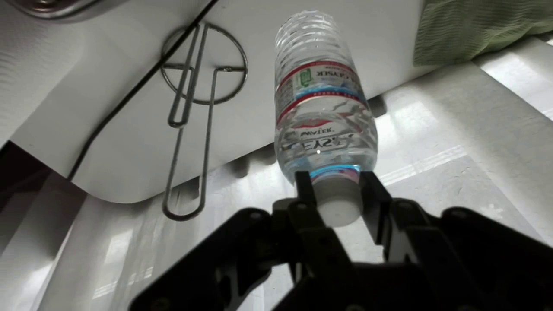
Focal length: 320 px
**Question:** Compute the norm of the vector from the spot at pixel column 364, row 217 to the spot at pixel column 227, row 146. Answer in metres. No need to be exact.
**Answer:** Taking depth into account, the spot at pixel column 364, row 217 and the spot at pixel column 227, row 146 are 0.44 m apart.

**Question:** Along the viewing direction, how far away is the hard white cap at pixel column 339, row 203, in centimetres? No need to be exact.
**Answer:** From where the picture was taken, the hard white cap at pixel column 339, row 203 is about 16 cm away.

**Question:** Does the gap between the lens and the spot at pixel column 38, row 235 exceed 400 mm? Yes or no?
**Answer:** Yes.

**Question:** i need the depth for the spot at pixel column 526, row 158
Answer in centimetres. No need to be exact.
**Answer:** The camera is separated from the spot at pixel column 526, row 158 by 35 cm.

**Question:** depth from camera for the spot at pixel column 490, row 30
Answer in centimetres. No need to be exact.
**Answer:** The spot at pixel column 490, row 30 lies at roughly 44 cm from the camera.

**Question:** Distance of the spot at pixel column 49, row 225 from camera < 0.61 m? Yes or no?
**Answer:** No.

